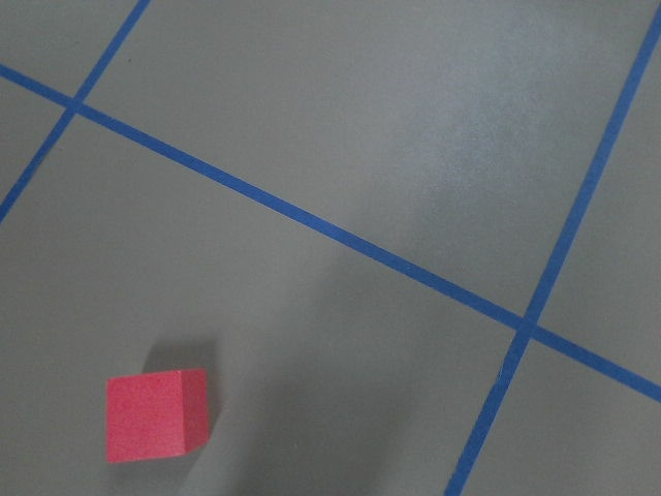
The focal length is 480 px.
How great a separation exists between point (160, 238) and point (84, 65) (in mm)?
175

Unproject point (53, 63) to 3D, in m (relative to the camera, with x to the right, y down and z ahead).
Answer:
(-0.242, -0.159, 0.413)

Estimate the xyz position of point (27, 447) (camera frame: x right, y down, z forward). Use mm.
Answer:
(-220, 146, 343)

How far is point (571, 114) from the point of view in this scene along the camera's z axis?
37.3 cm

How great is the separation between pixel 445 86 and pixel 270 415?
28.8cm

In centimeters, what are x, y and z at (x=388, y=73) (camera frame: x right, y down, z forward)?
(4.8, -14.1, 39.0)

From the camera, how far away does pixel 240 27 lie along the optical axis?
1.343 feet

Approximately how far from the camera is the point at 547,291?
0.34 meters

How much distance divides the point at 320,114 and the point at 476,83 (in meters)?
0.13

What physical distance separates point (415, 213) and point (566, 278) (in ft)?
0.39

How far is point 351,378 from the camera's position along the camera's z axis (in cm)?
34.0

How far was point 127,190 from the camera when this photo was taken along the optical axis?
0.38m

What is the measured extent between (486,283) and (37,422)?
13.52 inches

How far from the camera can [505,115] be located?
376 millimetres

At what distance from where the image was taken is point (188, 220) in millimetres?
374

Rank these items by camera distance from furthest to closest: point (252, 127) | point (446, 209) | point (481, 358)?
point (252, 127) → point (446, 209) → point (481, 358)

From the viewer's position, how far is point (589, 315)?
1.111 feet

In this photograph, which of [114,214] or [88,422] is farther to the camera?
[114,214]

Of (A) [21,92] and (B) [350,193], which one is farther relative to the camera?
(A) [21,92]

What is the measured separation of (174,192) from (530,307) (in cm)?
28.5

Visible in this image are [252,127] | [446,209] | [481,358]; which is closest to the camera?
[481,358]

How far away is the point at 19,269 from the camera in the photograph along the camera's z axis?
1.227 ft

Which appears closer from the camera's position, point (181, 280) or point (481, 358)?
point (481, 358)
